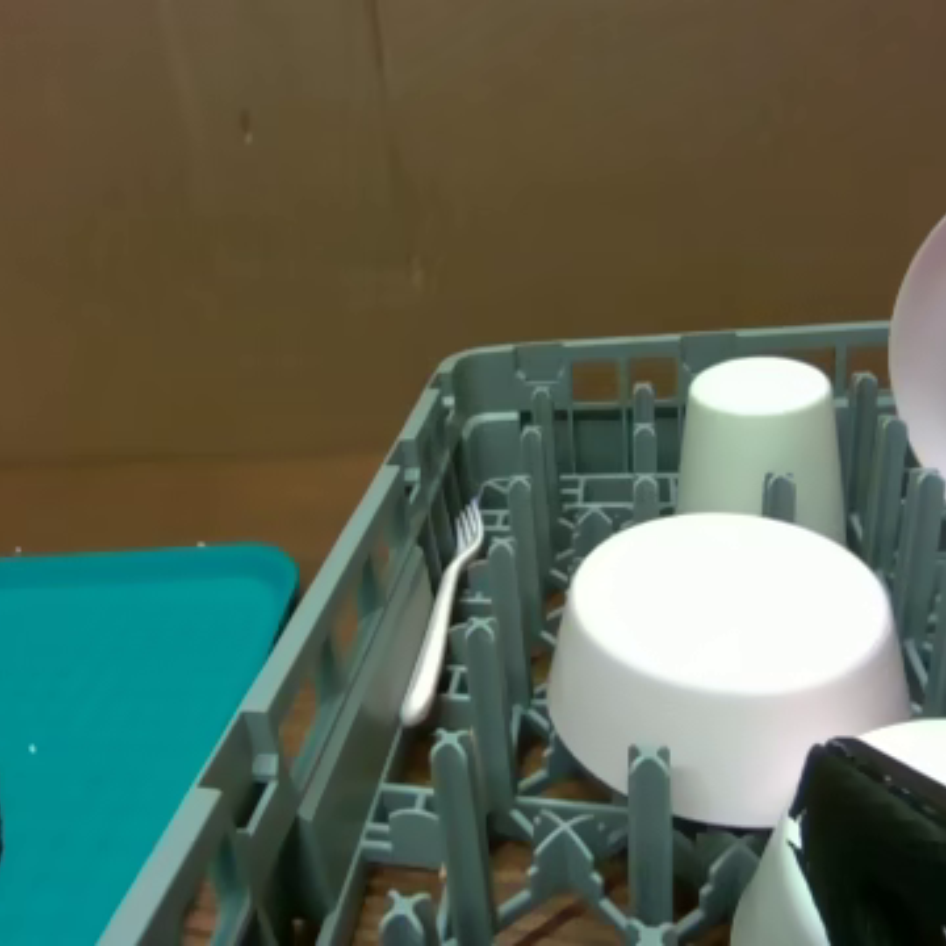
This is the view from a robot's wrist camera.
Q: Along the approach axis, how far is the white fork seen at x=437, y=631 ahead of the jaws? Tell me briefly.
A: 24.0 centimeters forward.
Q: In which lateral direction, left or right, does the white fork seen at x=437, y=631 sit relative to the gripper? Tell me briefly.
A: Right, as far as I can tell.
